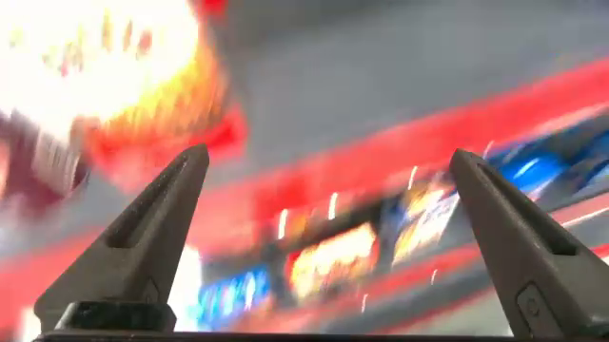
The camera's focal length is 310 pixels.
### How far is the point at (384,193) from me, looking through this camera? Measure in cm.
approx. 24.2 cm

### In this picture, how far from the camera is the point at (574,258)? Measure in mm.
approx. 74 mm

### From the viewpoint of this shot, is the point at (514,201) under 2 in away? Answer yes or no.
no

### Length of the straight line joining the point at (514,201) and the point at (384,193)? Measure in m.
approx. 0.150 m

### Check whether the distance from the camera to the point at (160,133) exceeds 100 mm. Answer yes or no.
yes

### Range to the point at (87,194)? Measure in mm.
approx. 226 mm

